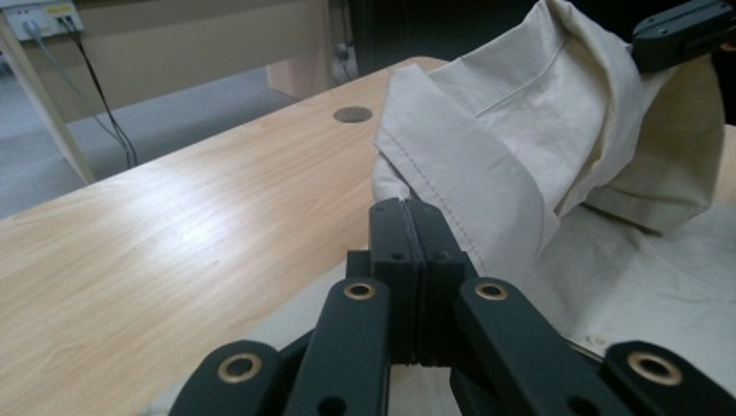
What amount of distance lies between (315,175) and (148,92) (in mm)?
1324

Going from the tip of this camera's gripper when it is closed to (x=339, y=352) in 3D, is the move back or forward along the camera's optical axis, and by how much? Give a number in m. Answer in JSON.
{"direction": "back", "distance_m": 0.058}

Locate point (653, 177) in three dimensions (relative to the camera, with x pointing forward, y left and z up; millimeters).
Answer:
(275, -210, 23)

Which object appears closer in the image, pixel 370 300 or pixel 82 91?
pixel 370 300

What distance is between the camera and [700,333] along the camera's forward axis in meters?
0.213

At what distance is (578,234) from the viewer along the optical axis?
28.3cm

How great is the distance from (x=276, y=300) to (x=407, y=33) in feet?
4.793

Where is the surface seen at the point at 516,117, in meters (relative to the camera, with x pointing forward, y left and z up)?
(0.180, -0.071, 0.044)

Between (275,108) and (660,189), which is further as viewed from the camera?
(275,108)

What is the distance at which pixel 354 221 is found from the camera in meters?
0.308

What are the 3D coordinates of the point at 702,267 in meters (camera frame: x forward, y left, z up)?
(0.254, -0.227, -0.040)

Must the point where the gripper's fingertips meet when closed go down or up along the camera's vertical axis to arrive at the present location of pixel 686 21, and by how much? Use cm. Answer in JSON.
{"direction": "up", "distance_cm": 10.3}

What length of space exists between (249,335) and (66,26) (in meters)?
1.382

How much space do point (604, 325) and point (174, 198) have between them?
13.62 inches

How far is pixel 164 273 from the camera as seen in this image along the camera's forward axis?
268mm

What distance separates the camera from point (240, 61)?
1596mm

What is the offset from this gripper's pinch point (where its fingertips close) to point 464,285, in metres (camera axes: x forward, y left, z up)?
(-0.041, -0.009, -0.007)

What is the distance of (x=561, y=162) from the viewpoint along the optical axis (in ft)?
0.584

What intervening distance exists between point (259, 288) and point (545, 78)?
21.2 cm

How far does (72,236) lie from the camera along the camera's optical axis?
30.3cm

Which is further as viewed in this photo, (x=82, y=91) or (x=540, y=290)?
(x=82, y=91)

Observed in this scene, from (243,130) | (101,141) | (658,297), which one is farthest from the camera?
(101,141)

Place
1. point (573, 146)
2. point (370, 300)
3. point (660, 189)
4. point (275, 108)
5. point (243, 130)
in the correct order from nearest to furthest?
point (370, 300)
point (573, 146)
point (660, 189)
point (243, 130)
point (275, 108)

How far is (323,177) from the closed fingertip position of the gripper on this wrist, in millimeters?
256

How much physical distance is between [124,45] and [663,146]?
59.72 inches

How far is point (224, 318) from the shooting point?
236mm

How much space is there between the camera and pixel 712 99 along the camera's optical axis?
234 millimetres
